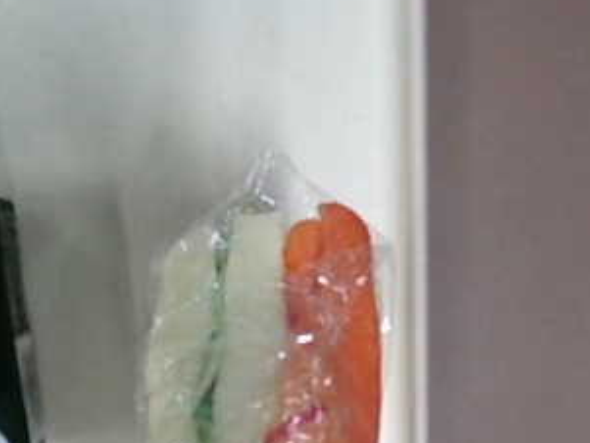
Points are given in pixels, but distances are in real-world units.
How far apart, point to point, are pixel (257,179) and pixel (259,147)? roughly 0.4 inches
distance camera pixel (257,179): roughly 9.2 inches
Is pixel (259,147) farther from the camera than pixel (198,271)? yep
